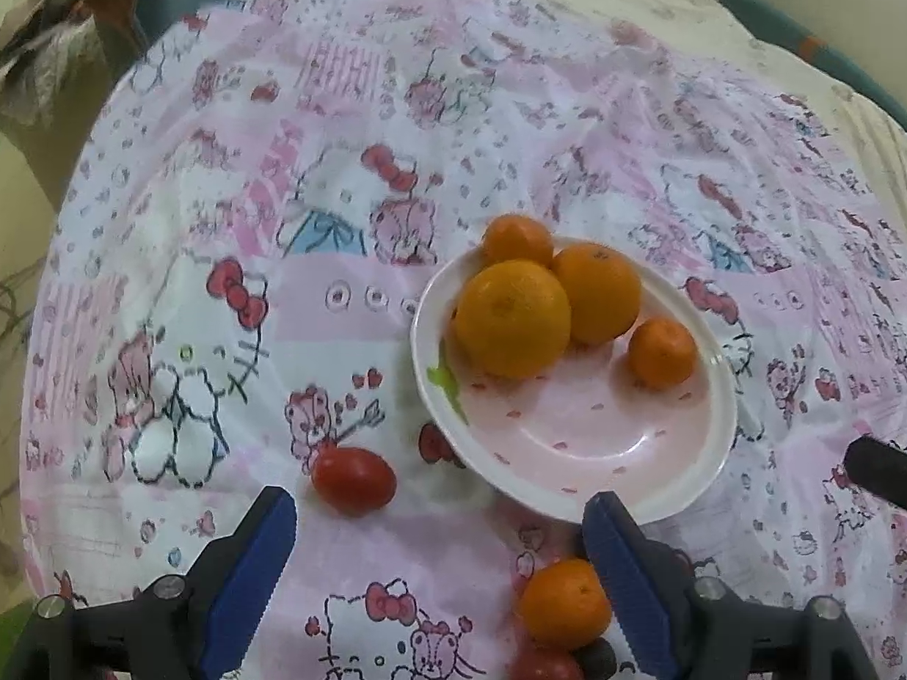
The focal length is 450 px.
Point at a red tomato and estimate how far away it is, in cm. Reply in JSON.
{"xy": [355, 482], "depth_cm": 19.3}
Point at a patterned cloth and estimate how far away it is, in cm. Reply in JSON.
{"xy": [362, 126], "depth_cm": 34.9}
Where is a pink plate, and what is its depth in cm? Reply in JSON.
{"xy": [612, 449], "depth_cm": 23.9}
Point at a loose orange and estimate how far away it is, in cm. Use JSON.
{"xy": [564, 603], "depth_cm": 17.0}
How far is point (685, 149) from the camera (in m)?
0.389
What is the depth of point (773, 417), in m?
0.260
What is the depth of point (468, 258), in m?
0.271
